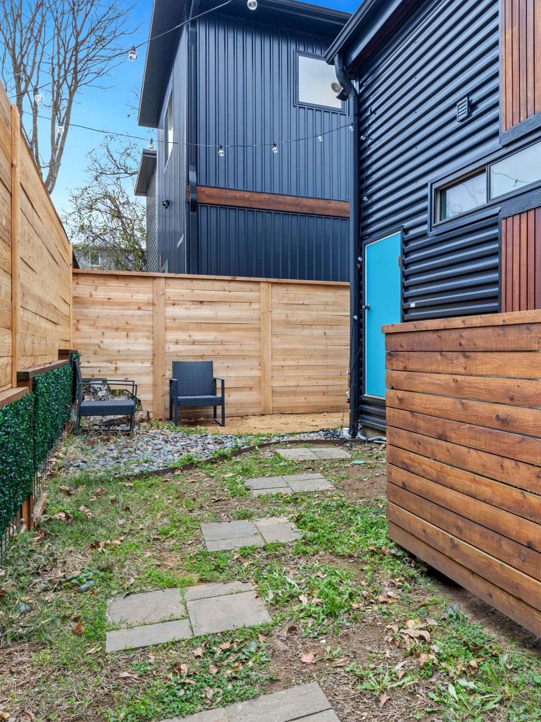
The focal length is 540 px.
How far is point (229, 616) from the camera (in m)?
2.213
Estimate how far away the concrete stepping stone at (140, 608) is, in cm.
224.4
